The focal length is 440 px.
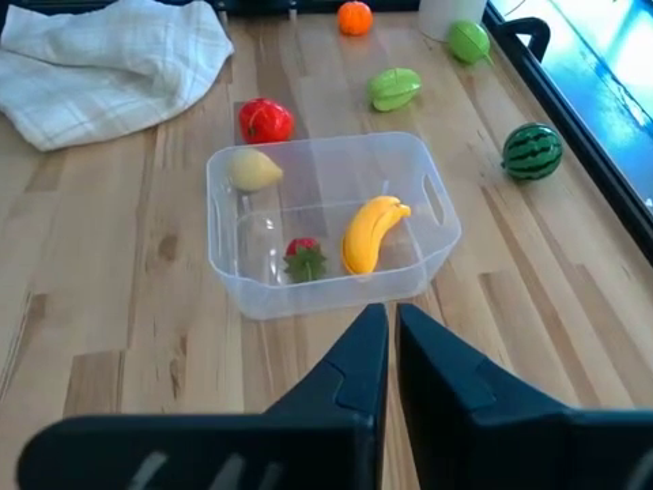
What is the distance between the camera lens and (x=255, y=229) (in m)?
0.45

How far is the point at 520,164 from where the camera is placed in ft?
1.56

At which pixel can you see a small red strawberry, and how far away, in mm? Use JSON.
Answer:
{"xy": [305, 259], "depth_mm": 414}

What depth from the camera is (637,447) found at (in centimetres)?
3.4

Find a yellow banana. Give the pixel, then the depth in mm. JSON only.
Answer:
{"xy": [373, 232], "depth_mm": 407}

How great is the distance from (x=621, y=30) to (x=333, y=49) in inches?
130.62

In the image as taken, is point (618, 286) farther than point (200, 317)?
Yes

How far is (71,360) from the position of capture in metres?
0.36

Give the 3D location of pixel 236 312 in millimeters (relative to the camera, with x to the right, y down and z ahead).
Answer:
(-79, 59, 392)

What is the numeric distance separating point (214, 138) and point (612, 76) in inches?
116.63

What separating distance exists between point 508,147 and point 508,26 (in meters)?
0.33

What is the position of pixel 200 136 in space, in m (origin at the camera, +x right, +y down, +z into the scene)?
(-0.147, -0.127, 0.528)

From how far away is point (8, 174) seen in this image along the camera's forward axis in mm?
481

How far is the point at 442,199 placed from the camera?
404mm

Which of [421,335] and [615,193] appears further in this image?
[615,193]

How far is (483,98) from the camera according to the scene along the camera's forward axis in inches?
23.66

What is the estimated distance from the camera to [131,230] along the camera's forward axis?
441 mm

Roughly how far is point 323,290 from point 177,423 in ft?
1.09

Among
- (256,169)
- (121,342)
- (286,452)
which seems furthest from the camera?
(256,169)
